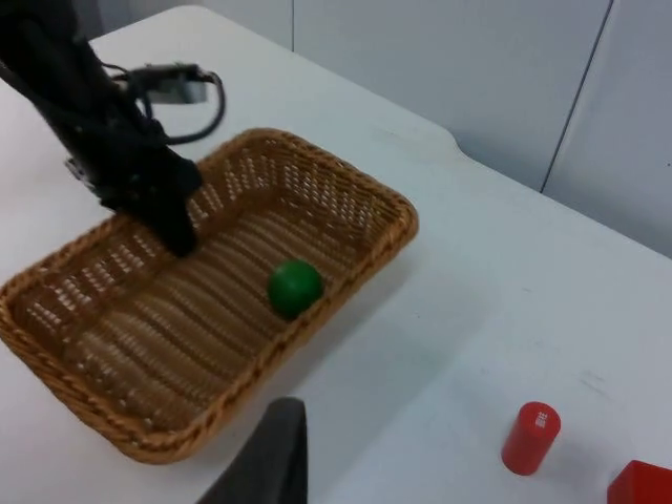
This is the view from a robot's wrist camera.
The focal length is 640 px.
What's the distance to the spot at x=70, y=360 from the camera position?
about 0.520m
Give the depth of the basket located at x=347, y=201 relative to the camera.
about 0.603m
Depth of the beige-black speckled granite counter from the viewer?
I don't see the beige-black speckled granite counter anywhere in the frame.
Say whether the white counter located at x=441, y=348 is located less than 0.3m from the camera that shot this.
no
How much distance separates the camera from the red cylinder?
about 0.450m
